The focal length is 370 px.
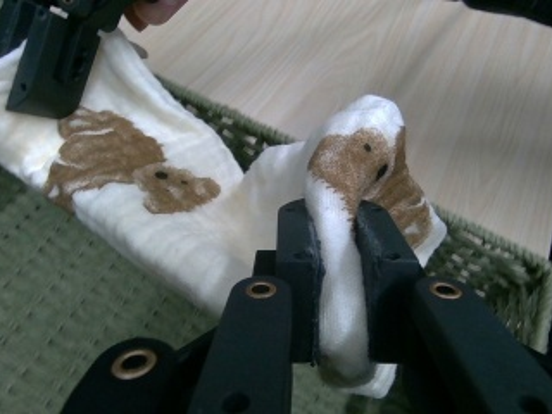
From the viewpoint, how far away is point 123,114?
163mm

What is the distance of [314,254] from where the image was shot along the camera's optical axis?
0.275ft

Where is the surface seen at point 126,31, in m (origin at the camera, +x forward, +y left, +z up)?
(0.415, 0.163, 0.192)

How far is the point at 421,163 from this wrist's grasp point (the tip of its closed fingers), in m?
0.269

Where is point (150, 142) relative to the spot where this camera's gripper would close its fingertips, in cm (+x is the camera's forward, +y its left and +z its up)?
(4.8, 6.9, 3.4)

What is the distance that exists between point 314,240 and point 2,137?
12.8cm

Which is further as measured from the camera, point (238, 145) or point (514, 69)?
point (514, 69)

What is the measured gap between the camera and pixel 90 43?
147mm

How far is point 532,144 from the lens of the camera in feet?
1.197

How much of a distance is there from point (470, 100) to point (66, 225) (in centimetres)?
40.4

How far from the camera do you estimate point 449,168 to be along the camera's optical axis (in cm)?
34.5

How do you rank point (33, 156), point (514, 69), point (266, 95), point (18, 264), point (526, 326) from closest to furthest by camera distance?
point (33, 156) < point (526, 326) < point (18, 264) < point (266, 95) < point (514, 69)

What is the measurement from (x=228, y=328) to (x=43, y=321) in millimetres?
262

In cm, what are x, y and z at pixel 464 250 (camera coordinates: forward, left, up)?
(19.4, -10.1, -2.4)

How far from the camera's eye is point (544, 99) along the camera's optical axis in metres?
0.396

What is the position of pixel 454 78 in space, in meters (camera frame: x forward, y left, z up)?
(0.405, -0.199, 0.143)

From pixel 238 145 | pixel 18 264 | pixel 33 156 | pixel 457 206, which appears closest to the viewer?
pixel 33 156

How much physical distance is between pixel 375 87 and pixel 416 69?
60 mm

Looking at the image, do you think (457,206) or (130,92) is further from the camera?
(457,206)

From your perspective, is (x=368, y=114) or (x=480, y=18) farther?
(x=480, y=18)

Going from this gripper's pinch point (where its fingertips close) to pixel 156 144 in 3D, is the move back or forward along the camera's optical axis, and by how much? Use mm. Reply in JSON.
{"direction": "forward", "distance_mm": 49}

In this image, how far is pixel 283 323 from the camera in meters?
0.062

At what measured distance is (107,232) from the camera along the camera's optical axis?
0.119m

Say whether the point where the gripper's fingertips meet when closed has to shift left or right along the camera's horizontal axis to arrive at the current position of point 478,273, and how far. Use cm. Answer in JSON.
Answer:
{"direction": "right", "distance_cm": 9.5}

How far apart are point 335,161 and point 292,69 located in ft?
1.078

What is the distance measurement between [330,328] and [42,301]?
0.262m

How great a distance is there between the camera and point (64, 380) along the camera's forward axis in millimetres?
248
